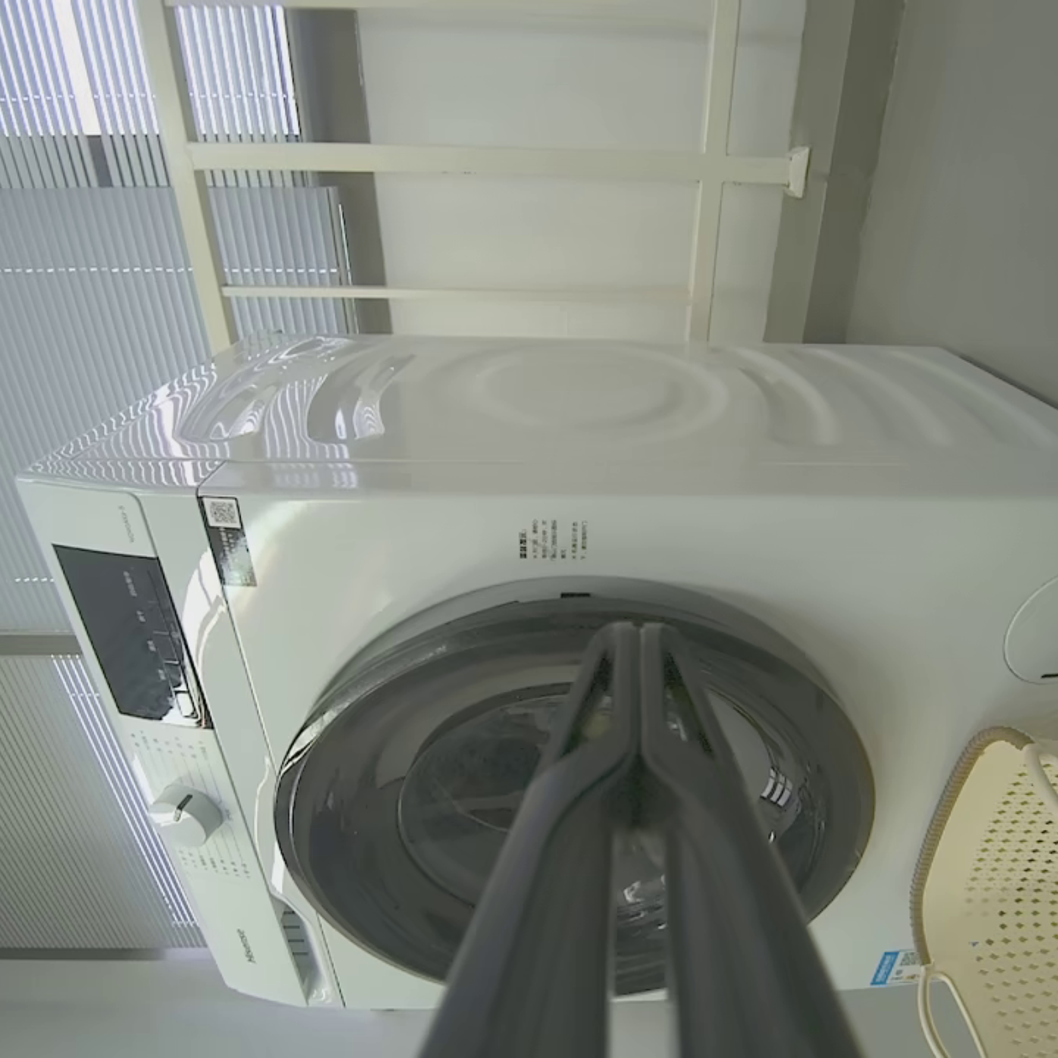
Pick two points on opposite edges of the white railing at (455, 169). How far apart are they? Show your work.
True size: about 89.2 cm
Opposite edges: (168, 175), (807, 163)
Apparent size = sqrt((807 - 168)^2 + (175 - 163)^2) = 639 px
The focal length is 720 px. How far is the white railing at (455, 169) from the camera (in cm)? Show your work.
Depth = focal length * true size / apparent size = 720 * 89.2 / 639 = 100.5 cm
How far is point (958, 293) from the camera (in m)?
0.847
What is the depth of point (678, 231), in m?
1.114
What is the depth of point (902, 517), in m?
0.462
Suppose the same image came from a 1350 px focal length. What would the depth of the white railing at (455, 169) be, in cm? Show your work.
Depth = focal length * true size / apparent size = 1350 * 89.2 / 639 = 188.5 cm
